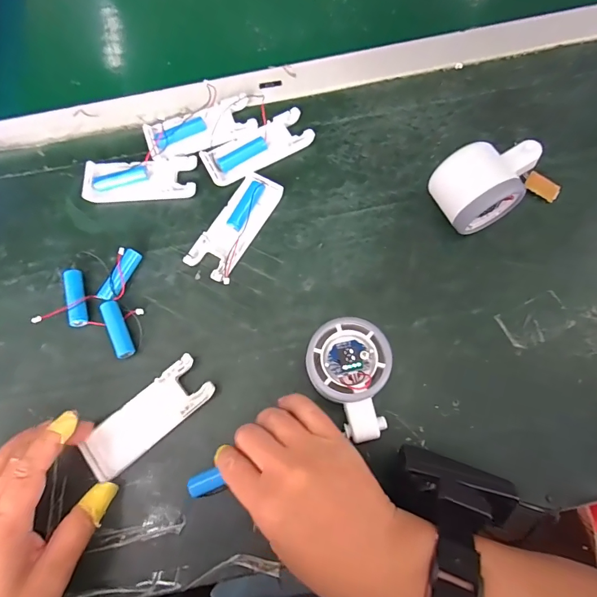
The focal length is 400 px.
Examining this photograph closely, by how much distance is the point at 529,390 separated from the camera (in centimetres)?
31.1

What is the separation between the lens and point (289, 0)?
1.275 m

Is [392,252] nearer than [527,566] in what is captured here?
No

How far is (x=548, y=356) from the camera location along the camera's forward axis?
31.7cm

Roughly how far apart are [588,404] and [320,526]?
0.232m

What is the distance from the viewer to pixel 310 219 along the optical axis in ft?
1.194

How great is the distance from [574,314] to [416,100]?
24.7cm

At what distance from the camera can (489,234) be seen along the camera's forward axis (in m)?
0.350

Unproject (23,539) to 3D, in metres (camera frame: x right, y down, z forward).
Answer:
(-0.172, 0.151, 0.248)

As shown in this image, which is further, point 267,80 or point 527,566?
point 267,80

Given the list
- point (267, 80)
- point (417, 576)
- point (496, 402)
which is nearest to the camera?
point (417, 576)

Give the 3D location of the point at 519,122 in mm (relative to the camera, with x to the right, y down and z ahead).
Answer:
(214, -170, 382)

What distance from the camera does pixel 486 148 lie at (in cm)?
31.7

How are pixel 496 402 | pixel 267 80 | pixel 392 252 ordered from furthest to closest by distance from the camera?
pixel 267 80 > pixel 392 252 > pixel 496 402

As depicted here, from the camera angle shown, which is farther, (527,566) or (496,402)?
(496,402)

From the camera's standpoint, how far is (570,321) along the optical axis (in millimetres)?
325

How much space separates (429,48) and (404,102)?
70mm

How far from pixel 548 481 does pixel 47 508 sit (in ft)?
1.226

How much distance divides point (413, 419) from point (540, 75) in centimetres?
36.7

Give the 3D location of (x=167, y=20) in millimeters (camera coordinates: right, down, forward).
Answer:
(-424, -899, 1276)

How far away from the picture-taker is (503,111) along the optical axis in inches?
15.21

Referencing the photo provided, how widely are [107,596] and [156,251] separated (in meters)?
0.267

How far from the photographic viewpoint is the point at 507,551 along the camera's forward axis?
25.8cm
